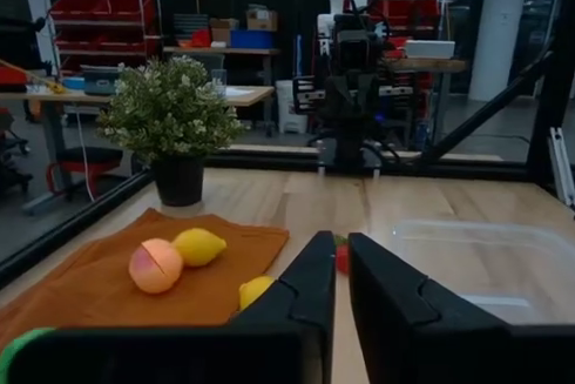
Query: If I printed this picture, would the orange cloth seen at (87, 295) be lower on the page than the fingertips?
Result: yes
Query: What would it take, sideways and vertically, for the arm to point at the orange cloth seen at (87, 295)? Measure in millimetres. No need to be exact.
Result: left: 221, then down: 164
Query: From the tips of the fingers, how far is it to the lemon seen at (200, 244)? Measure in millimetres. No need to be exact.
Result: 343
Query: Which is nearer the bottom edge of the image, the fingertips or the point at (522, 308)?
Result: the point at (522, 308)
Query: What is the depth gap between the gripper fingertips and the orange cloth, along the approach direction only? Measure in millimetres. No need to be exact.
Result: 206
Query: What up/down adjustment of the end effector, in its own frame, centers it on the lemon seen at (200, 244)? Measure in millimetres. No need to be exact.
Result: down: 149
